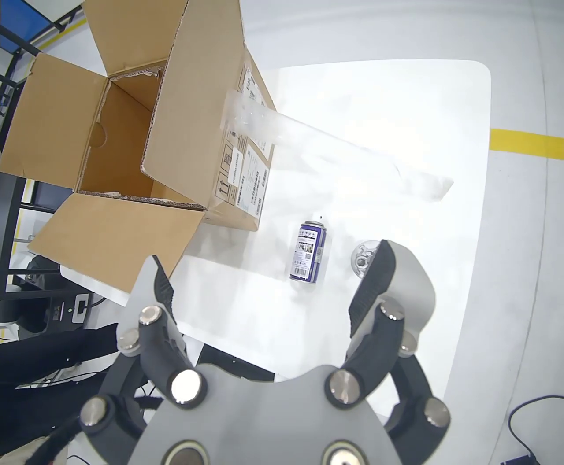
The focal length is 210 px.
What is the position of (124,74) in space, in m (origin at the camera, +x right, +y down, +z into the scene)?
(-0.281, -0.302, 0.368)

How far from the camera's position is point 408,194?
0.334 metres

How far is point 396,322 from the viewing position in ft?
0.231

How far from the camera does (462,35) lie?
88.0cm

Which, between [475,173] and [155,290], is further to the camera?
[475,173]

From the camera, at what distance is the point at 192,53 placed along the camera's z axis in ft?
0.605

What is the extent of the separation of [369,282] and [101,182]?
0.509m

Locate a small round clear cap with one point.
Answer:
[362, 259]

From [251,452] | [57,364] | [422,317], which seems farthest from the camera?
[57,364]

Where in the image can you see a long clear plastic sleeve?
(334, 154)

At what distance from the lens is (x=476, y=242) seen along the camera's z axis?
298 millimetres

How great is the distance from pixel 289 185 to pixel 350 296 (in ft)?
0.733

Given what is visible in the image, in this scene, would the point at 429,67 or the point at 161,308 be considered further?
the point at 429,67

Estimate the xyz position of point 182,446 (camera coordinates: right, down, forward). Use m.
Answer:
(-0.021, 0.047, 0.046)

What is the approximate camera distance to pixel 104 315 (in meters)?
1.375

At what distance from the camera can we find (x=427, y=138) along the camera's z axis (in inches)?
13.11

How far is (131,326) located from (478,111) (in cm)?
50.8

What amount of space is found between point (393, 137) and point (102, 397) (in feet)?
1.450

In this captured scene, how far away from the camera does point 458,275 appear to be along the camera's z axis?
11.93 inches
